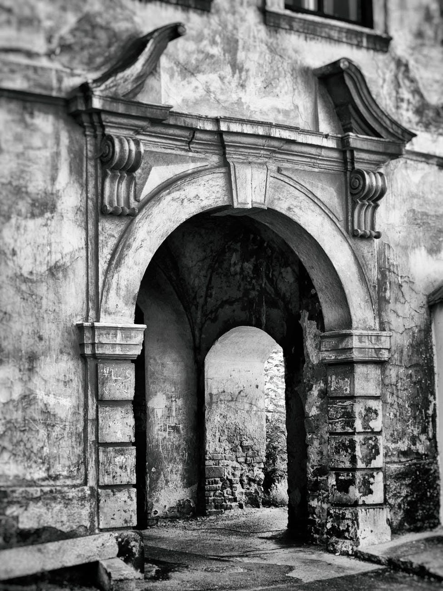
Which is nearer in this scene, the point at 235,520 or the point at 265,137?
the point at 265,137

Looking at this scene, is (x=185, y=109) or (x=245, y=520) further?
(x=245, y=520)

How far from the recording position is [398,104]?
8086 mm

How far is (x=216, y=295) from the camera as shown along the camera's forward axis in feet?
32.3

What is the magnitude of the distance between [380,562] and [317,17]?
479cm

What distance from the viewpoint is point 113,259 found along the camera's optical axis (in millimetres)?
6473

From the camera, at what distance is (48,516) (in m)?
5.99

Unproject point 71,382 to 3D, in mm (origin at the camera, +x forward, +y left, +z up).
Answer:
(6273, 1116, -646)

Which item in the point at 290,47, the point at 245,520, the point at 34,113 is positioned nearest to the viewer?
the point at 34,113

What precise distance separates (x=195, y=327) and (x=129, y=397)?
3.61m

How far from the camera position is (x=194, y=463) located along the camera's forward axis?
9.91m

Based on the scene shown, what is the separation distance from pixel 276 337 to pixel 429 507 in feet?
7.50

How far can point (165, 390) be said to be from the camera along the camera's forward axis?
32.2ft

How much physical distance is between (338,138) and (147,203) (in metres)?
2.00

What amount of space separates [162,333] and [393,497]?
3.49 metres

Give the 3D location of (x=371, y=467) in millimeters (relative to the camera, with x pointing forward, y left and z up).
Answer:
(7445, -1321, -1515)

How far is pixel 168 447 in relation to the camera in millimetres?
9766

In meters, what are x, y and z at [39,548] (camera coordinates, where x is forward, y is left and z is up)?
(5.86, 1.26, -1.75)

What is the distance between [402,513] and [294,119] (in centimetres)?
365

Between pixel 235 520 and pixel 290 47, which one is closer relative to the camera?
pixel 290 47

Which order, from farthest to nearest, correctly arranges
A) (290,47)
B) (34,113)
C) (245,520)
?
(245,520)
(290,47)
(34,113)

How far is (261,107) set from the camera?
288 inches

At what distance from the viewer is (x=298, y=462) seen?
8.38m
